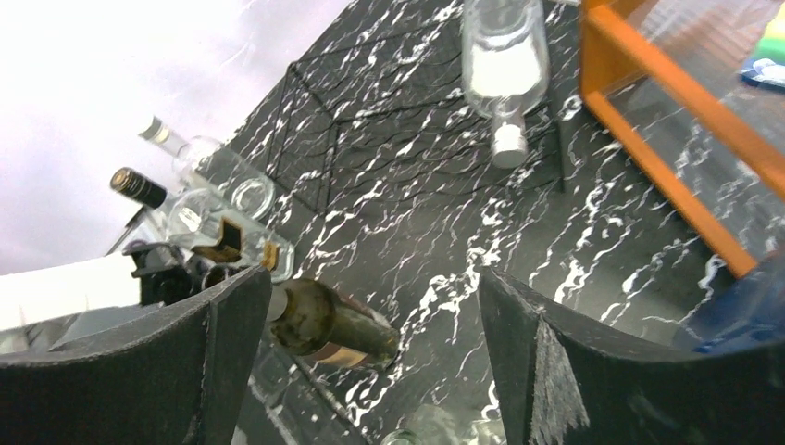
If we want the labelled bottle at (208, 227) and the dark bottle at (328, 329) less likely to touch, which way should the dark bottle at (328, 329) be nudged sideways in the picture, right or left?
right
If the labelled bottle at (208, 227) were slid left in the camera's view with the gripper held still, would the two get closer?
no
